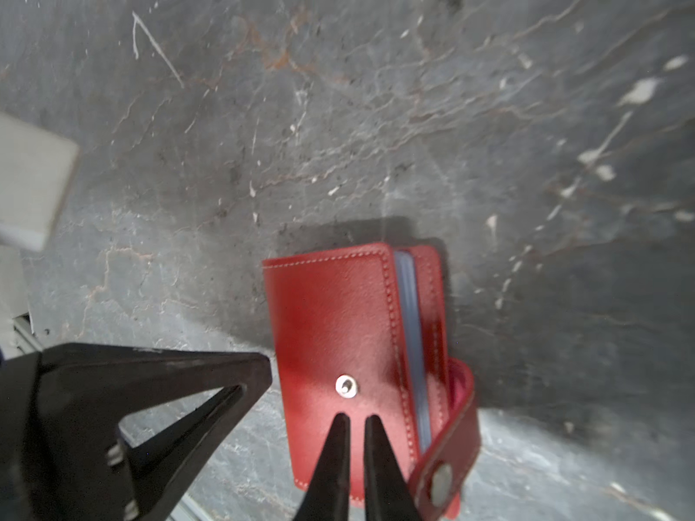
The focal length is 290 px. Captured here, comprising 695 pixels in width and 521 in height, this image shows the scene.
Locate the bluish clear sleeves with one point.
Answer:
(411,337)

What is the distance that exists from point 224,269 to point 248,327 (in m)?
0.036

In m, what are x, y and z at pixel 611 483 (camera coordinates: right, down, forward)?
(0.086, 0.068, 0.092)

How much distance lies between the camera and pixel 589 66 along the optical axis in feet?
0.266

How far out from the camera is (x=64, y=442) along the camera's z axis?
8.5 cm

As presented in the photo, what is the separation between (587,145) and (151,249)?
0.858 feet

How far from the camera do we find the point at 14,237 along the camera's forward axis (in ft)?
0.267

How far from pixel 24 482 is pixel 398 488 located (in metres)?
0.086

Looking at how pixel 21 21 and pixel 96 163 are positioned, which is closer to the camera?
pixel 96 163

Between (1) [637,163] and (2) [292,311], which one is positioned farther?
(2) [292,311]

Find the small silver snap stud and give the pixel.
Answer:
(346,387)

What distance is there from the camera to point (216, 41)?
0.159 meters

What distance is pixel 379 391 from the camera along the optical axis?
0.112 metres

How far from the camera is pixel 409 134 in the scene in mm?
111

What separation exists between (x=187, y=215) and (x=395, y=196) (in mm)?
145

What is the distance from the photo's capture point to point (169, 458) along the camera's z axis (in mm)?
123

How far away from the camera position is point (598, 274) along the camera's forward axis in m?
0.086

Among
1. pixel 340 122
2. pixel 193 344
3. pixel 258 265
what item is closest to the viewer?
pixel 340 122

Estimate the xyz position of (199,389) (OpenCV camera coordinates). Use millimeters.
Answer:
(-59, 49, 120)
